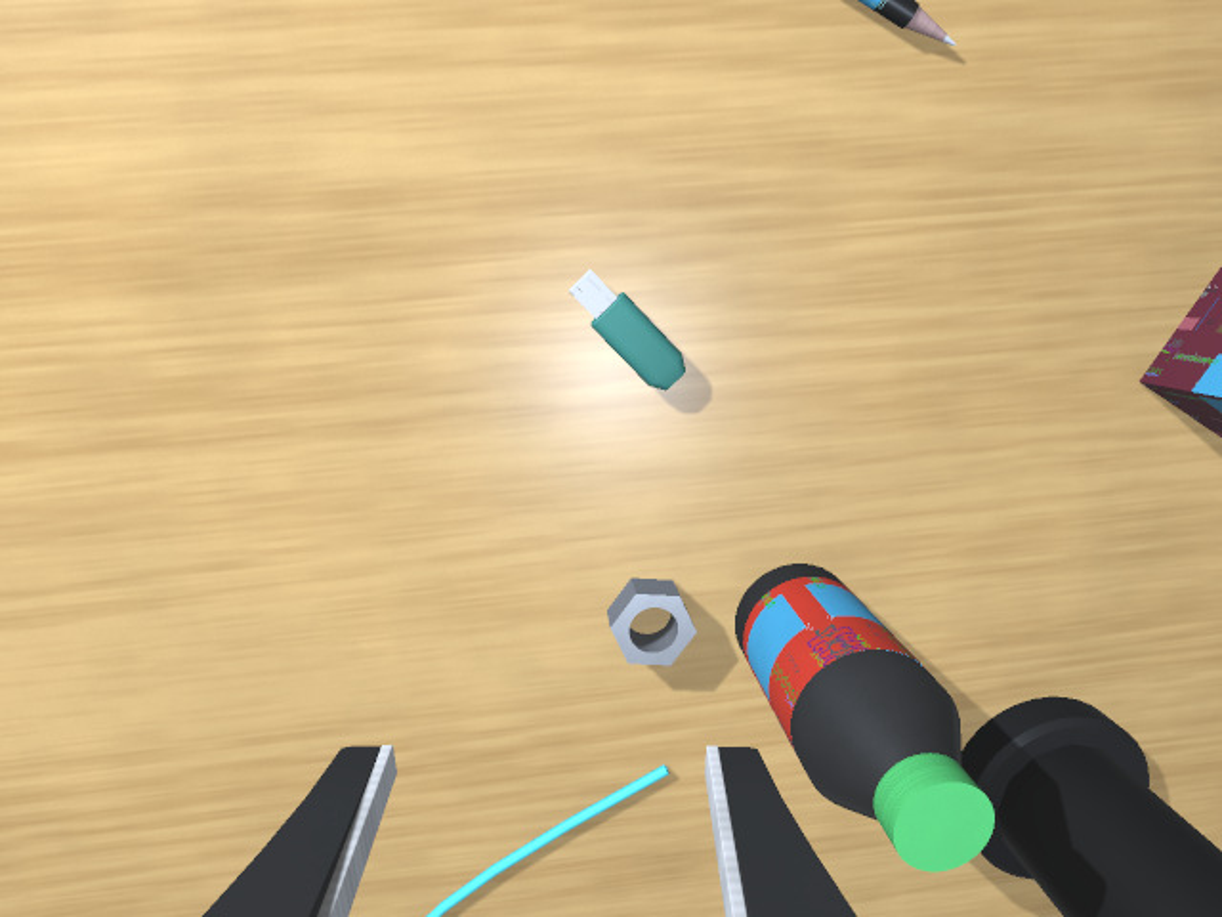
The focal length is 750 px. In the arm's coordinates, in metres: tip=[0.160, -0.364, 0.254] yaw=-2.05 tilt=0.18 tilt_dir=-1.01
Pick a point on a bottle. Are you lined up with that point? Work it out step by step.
Bottle: at (863, 715)
Spot straight below the gripper: (544, 480)
Error right in the image ≈ 0.098 m
Error up in the image ≈ -0.050 m
Image right, in the arm's axes = (cos(yaw), sin(yaw)) = (cos(-2.05), sin(-2.05)) = (-0.461, -0.887)
Image up, in the arm's axes = (-sin(yaw), cos(yaw)) = (0.887, -0.461)
Move = error right × image right + error up × image up = 0.098 × (-0.461, -0.887) + (-0.050) × (0.887, -0.461) = (-0.090, -0.064) m
Target = tip + move = (0.160, -0.364) + (-0.090, -0.064) = (0.070, -0.428) m
Length of the move = √((-0.090)² + (-0.064)²) = 0.110 m
Lined up (within 0.02 m)? 0.110 ≥ 0.02, so no
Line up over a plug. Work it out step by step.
Plug: at (631, 333)
Spot straight below the gripper: (544, 480)
Error right in the image ≈ 0.034 m
Error up in the image ≈ 0.062 m
Image right, in the arm's axes = (cos(yaw), sin(yaw)) = (cos(-2.05), sin(-2.05)) = (-0.461, -0.887)
Image up, in the arm's axes = (-sin(yaw), cos(yaw)) = (0.887, -0.461)
Move = error right × image right + error up × image up = 0.034 × (-0.461, -0.887) + 0.062 × (0.887, -0.461) = (0.039, -0.059) m
Target = tip + move = (0.160, -0.364) + (0.039, -0.059) = (0.199, -0.423) m
Length of the move = √(0.039² + (-0.059)²) = 0.071 m
Lined up before moving (within 0.02 m)? 0.071 ≥ 0.02, so no
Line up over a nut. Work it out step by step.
Nut: at (659, 640)
Spot straight below the gripper: (544, 480)
Error right in the image ≈ 0.049 m
Error up in the image ≈ -0.072 m
Image right, in the arm's axes = (cos(yaw), sin(yaw)) = (cos(-2.05), sin(-2.05)) = (-0.461, -0.887)
Image up, in the arm's axes = (-sin(yaw), cos(yaw)) = (0.887, -0.461)
Move = error right × image right + error up × image up = 0.049 × (-0.461, -0.887) + (-0.072) × (0.887, -0.461) = (-0.086, -0.010) m
Target = tip + move = (0.160, -0.364) + (-0.086, -0.010) = (0.074, -0.374) m
Length of the move = √((-0.086)² + (-0.010)²) = 0.087 m
Lined up before moving (within 0.02 m)? 0.087 ≥ 0.02, so no
